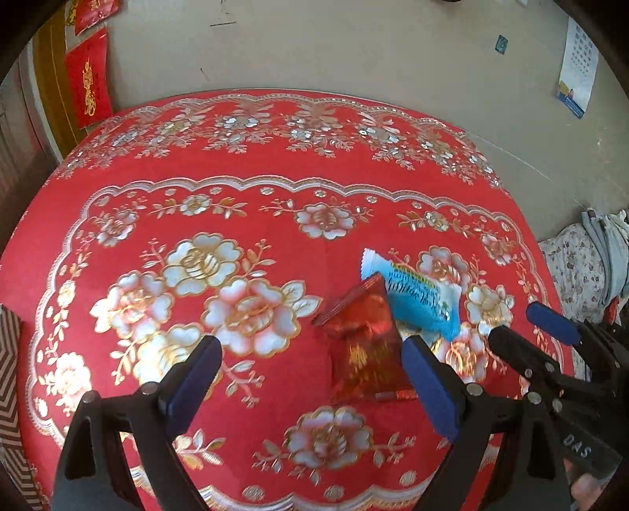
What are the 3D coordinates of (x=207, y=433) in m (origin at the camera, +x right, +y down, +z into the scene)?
(-0.062, 0.097, 0.110)

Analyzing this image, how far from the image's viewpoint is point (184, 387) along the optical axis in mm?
71

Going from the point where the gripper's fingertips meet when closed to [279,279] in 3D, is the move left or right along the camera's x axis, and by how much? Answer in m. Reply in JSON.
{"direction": "left", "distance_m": 0.022}

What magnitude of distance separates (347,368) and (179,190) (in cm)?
21.6

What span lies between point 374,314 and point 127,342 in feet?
0.54

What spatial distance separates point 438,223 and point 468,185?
122mm

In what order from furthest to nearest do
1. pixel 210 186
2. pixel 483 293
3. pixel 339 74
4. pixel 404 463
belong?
1. pixel 339 74
2. pixel 210 186
3. pixel 483 293
4. pixel 404 463

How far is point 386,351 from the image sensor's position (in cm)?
11.7

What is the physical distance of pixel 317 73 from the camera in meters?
0.36

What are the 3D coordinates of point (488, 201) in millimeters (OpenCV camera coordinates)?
(249, -98, 261)

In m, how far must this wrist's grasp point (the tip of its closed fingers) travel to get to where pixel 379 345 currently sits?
0.04

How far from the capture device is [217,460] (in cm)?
10.2

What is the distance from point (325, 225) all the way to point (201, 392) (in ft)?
0.51

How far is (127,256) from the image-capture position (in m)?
0.16

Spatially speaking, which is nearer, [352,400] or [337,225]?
[352,400]

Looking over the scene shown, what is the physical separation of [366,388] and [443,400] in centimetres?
5.7

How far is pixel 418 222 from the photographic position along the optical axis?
0.22 meters

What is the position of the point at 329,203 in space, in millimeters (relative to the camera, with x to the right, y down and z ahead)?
(17, -62, 214)

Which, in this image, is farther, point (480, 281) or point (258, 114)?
point (258, 114)

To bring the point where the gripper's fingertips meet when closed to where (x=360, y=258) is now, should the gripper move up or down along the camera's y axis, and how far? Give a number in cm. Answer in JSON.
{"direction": "up", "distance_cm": 4.4}

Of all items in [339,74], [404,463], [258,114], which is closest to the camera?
[404,463]

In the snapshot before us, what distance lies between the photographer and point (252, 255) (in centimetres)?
17.7

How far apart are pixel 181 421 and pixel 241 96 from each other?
47.6cm

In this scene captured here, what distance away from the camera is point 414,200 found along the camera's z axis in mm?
233

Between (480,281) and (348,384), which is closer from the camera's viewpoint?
(348,384)

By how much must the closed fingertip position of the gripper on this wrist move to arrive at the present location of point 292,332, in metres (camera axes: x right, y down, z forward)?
(-0.011, 0.005, 0.020)

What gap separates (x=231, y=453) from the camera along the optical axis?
0.348 feet
